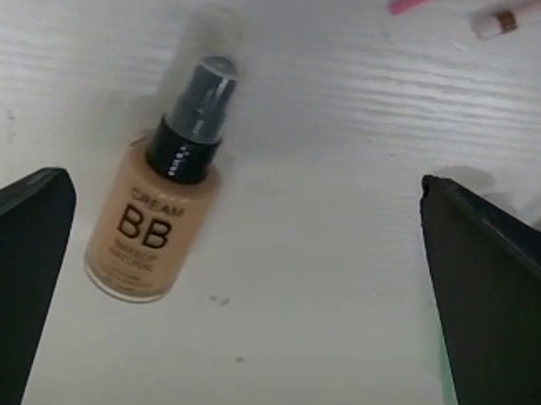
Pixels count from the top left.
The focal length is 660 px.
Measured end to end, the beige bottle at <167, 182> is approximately 4 in.
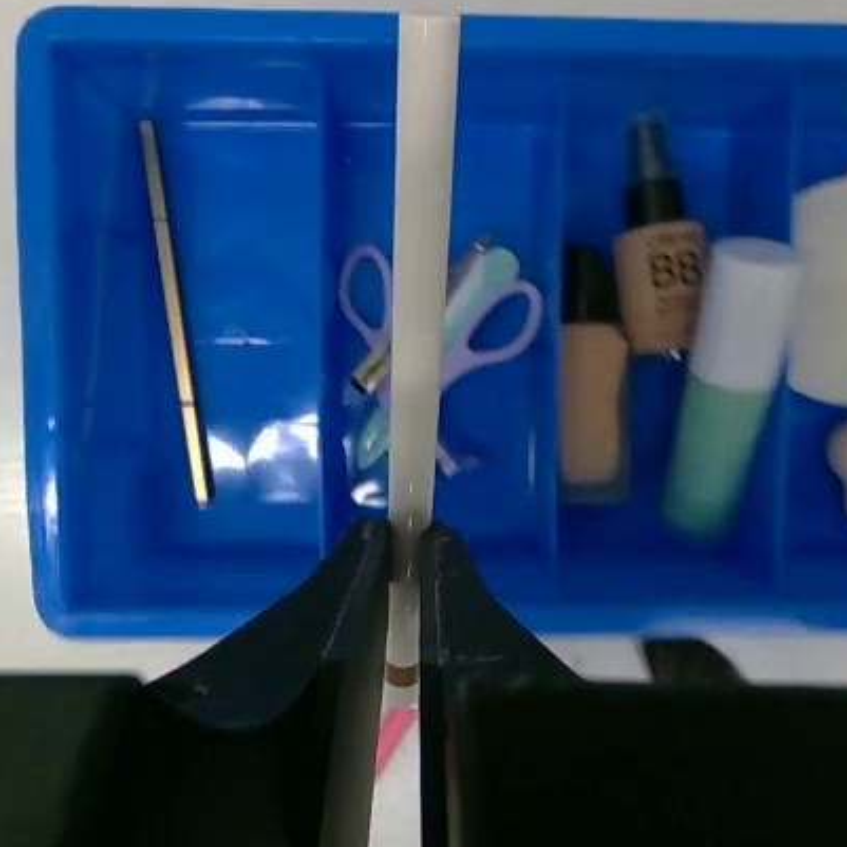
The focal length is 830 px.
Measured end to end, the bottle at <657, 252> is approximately 3 in.
